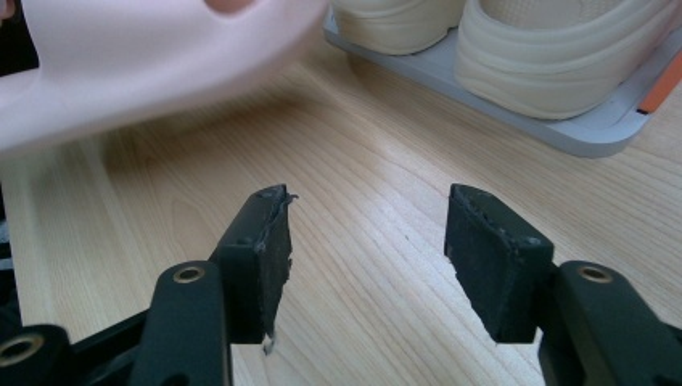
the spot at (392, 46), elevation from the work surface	0.9 inches
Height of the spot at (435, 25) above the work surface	1.0 inches
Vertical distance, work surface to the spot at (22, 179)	0.0 inches
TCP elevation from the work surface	3.2 inches
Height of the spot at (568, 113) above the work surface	0.8 inches
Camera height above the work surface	7.1 inches
